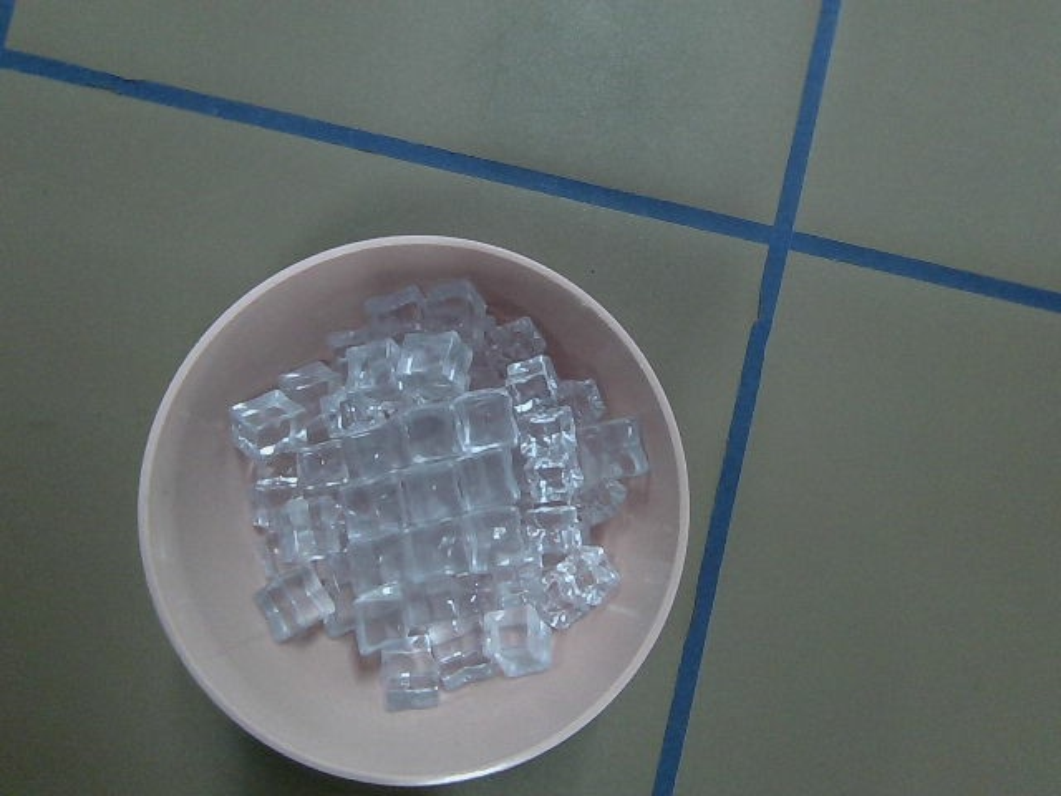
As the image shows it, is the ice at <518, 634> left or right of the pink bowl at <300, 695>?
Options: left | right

right

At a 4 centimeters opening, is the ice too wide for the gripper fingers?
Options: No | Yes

No

